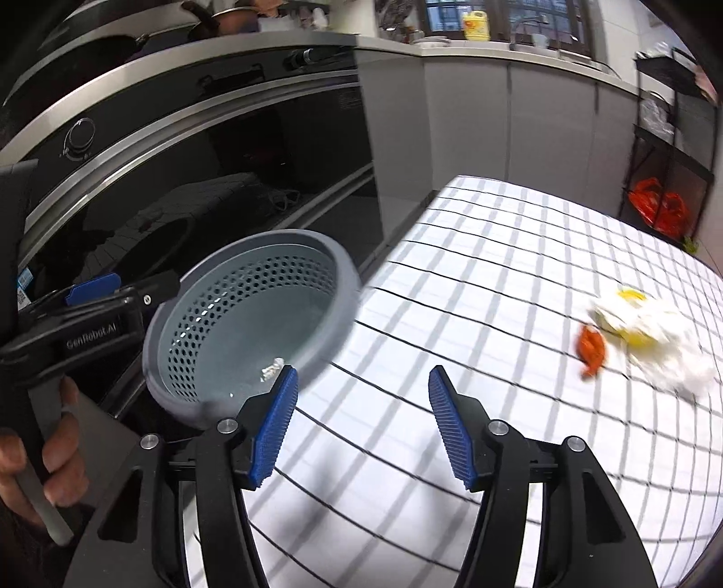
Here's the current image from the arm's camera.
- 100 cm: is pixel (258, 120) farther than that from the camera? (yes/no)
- No.
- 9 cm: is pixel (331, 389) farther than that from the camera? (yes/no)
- Yes.
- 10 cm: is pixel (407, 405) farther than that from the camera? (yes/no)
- Yes.
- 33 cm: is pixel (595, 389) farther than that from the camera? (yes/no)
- No.
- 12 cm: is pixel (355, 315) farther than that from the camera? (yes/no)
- Yes.
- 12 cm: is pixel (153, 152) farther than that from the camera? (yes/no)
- Yes.
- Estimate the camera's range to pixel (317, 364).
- 21.2 cm.
